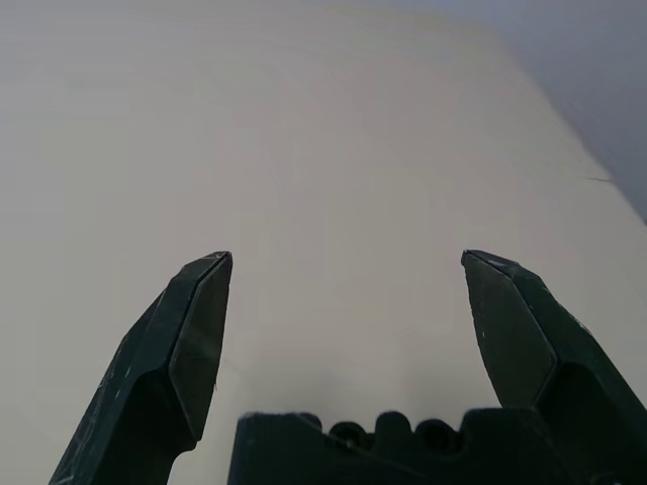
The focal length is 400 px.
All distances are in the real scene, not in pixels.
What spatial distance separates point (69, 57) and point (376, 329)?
1.427ft

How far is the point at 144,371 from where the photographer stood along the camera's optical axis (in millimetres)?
72

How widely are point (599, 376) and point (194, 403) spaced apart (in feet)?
0.261

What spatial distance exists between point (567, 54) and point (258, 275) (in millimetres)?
647

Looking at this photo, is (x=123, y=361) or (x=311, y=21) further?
(x=311, y=21)

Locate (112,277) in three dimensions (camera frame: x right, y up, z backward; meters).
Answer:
(-0.116, -0.020, -0.226)

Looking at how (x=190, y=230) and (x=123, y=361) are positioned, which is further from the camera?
(x=190, y=230)

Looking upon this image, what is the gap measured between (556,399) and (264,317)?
0.163 metres

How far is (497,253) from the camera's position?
0.967ft

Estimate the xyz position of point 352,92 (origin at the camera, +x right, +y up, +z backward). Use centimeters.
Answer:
(4.2, 17.6, -46.7)

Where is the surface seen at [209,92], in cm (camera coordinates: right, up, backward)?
(-11.1, 15.5, -41.1)

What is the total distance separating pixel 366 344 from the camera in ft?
0.717

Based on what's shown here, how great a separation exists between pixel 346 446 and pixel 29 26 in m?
0.599

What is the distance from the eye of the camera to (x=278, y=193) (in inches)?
11.96

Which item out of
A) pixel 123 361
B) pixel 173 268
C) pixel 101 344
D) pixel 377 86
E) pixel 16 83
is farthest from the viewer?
pixel 377 86

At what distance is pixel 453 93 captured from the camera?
51.7 cm

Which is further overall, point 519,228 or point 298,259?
point 519,228

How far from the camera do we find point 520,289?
9.1cm

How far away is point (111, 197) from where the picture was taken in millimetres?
273

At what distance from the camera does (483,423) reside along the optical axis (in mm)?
61

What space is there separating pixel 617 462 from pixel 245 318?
17.8 centimetres

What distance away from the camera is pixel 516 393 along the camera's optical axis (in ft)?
0.287

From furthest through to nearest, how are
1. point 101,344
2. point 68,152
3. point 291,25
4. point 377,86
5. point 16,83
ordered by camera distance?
point 291,25
point 377,86
point 16,83
point 68,152
point 101,344
